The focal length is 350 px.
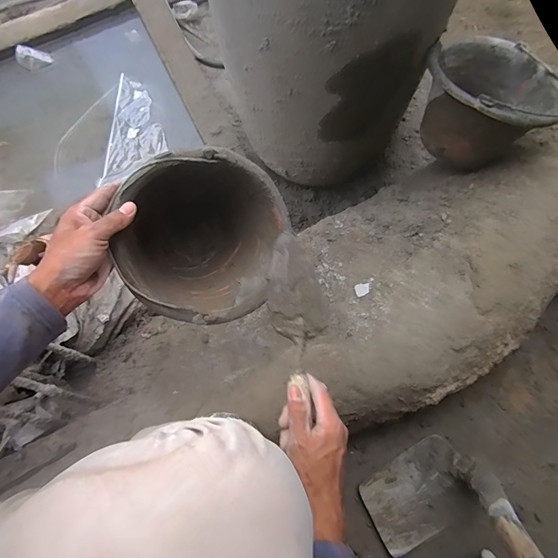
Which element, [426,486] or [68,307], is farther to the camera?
[426,486]

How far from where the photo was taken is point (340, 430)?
41.8 cm

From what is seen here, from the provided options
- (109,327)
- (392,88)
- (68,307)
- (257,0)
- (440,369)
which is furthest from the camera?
(109,327)

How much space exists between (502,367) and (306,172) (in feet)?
2.361

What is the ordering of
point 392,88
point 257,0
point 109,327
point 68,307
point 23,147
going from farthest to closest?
1. point 23,147
2. point 109,327
3. point 392,88
4. point 257,0
5. point 68,307

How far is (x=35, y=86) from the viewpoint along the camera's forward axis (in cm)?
124.6

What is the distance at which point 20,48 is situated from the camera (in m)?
1.195

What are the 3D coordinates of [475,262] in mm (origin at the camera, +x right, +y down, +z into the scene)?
(365, -30, 650)

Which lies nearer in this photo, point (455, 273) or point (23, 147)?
point (455, 273)

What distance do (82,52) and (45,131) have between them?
1.096 ft

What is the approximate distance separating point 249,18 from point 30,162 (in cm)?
93.3

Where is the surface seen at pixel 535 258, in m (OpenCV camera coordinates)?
(0.458, -0.037, 0.626)

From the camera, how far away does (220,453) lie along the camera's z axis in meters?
0.219

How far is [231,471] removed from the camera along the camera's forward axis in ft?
0.685

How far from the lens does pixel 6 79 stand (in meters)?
1.234

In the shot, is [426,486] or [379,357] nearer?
[379,357]

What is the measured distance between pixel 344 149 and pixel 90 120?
0.879m

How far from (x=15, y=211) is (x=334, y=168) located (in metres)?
0.978

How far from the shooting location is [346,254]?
790mm

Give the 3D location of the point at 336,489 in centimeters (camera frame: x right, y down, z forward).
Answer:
(6.4, 23.3, 39.4)

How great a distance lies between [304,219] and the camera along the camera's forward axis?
121.3 centimetres

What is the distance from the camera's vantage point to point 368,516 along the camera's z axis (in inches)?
29.46

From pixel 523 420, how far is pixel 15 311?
39.06 inches
